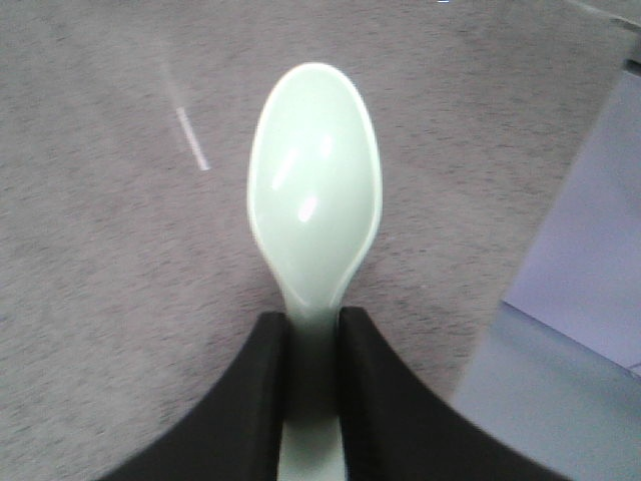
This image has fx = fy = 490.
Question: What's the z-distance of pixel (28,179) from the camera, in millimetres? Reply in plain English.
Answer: The distance between the lens and pixel (28,179) is 442 mm.

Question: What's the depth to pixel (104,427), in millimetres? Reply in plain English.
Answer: Pixel (104,427) has a depth from the camera of 338 mm.

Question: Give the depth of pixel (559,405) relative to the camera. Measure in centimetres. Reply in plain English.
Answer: From the lens, pixel (559,405) is about 114.0 cm away.

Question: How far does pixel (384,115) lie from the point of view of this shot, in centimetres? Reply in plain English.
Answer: Relative to the camera, pixel (384,115) sits at a depth of 46.9 cm.

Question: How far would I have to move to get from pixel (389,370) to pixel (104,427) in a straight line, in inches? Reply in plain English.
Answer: The distance separating pixel (389,370) and pixel (104,427) is roughly 12.3 in.

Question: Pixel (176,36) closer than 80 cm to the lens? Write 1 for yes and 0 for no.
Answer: 1

